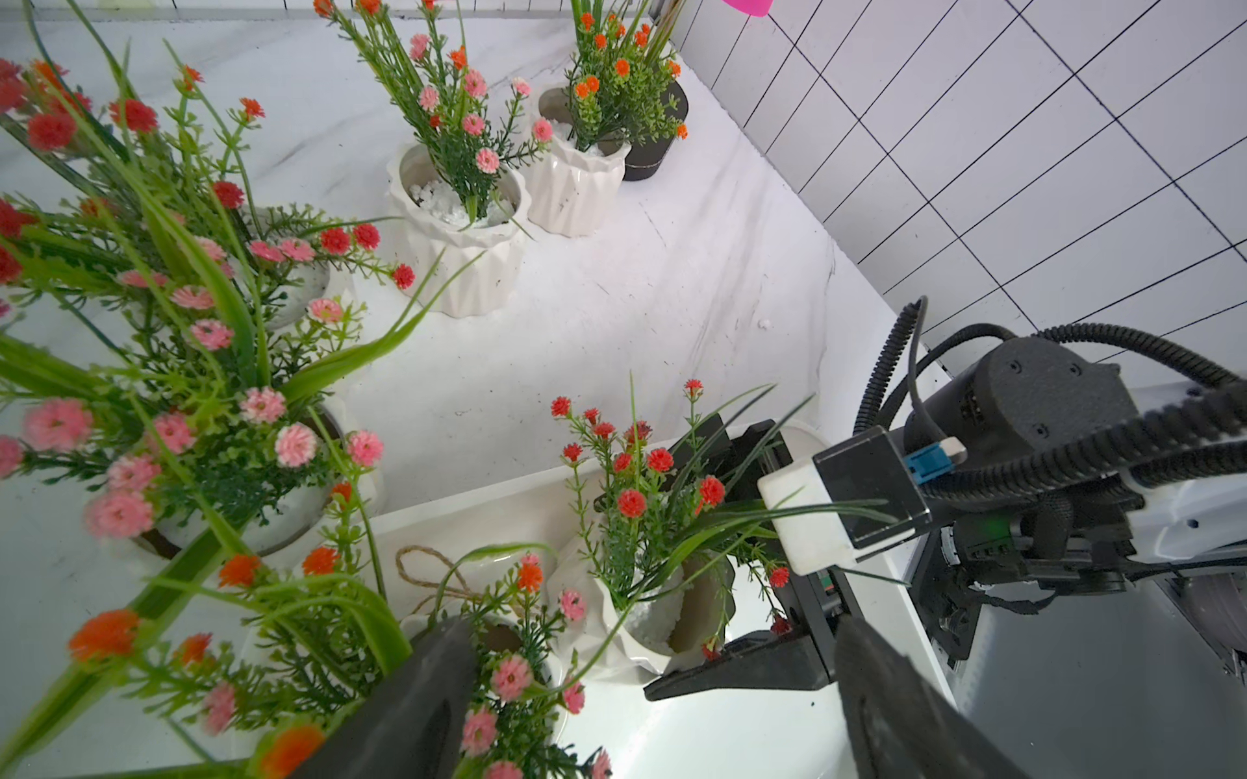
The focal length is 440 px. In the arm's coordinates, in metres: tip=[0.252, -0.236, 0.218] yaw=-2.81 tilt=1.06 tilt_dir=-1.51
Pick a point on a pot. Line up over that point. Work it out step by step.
Pot: at (478, 293)
Where the gripper would land: (495, 655)
Offset right in the image ~ -0.051 m
Offset up in the image ~ 0.209 m
Image right, in the arm's axes = (cos(yaw), sin(yaw)) = (cos(-2.81), sin(-2.81)) = (-0.946, -0.326)
Image up, in the arm's axes = (-sin(yaw), cos(yaw)) = (0.326, -0.946)
Move = offset right * image right + offset up * image up = -0.051 * (-0.946, -0.326) + 0.209 * (0.326, -0.946) = (0.116, -0.181) m
New position = tip + move = (0.252, -0.236) + (0.116, -0.181) = (0.368, -0.417) m
Length of the move = sqrt(0.116**2 + (-0.181)**2) = 0.215 m
Already lined up (within 0.02 m)? 0.215 >= 0.02, so no
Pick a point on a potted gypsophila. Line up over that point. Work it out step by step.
Potted gypsophila: at (456, 185)
Where the gripper would land: (495, 655)
Offset right in the image ~ -0.075 m
Offset up in the image ~ 0.231 m
Image right, in the arm's axes = (cos(yaw), sin(yaw)) = (cos(-2.81), sin(-2.81)) = (-0.946, -0.326)
Image up, in the arm's axes = (-sin(yaw), cos(yaw)) = (0.326, -0.946)
Move = offset right * image right + offset up * image up = -0.075 * (-0.946, -0.326) + 0.231 * (0.326, -0.946) = (0.146, -0.194) m
New position = tip + move = (0.252, -0.236) + (0.146, -0.194) = (0.398, -0.430) m
Length of the move = sqrt(0.146**2 + (-0.194)**2) = 0.243 m
Already lined up (within 0.02 m)? 0.243 >= 0.02, so no
